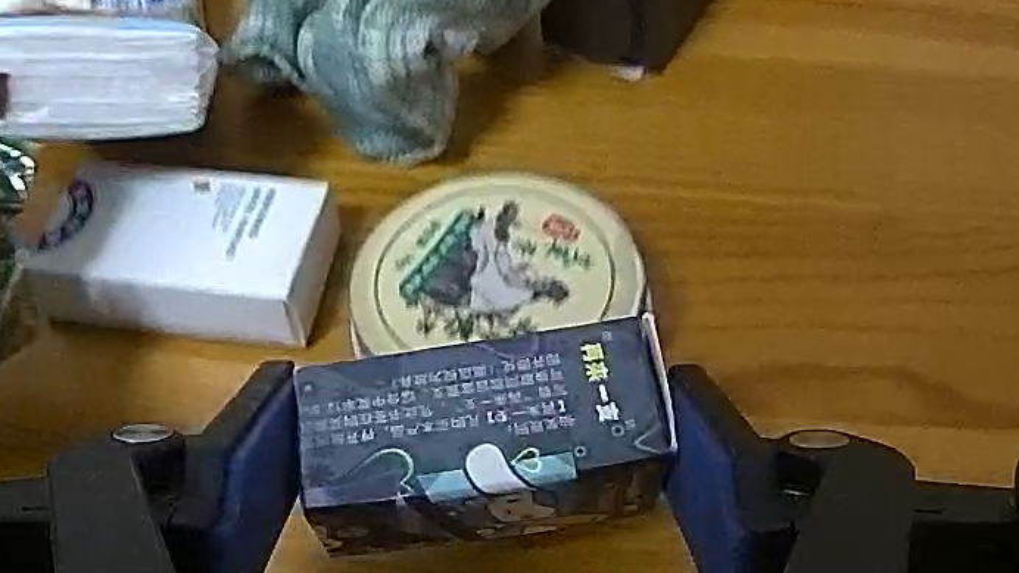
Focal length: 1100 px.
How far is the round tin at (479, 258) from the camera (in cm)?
19.8
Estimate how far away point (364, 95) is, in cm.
21.6
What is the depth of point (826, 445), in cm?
9.6
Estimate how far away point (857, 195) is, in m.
0.225
